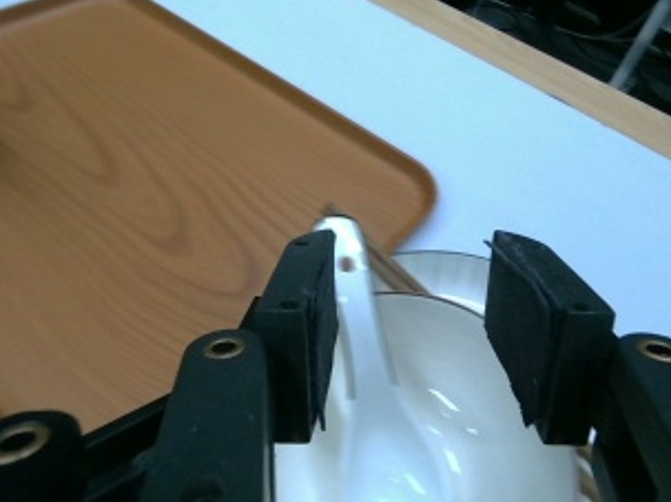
**Estimate how far the bowl at (457, 427) lies from the spoon handle at (359, 319) in the physical scene. (in cm) Leave out the unit.**
7.1

**Depth-wise, which is further back, the bowl at (457, 427) or the point at (14, 43)?**
point at (14, 43)

**Quick one: depth of the point at (432, 317), in cm? Leave out the unit.**
19.0

**Judging from the image, how far is the point at (49, 58) from the point at (437, 67), in cm? Leave out the unit.**
30.6

**Distance of the spoon handle at (359, 319) from camera < 10 cm?**
no

**I'm checking: the point at (273, 211) further than 70 cm from the camera?**
no

**Next, the distance between the point at (625, 122) and the point at (14, 43). (in cm) Leave out the unit.**
50.3

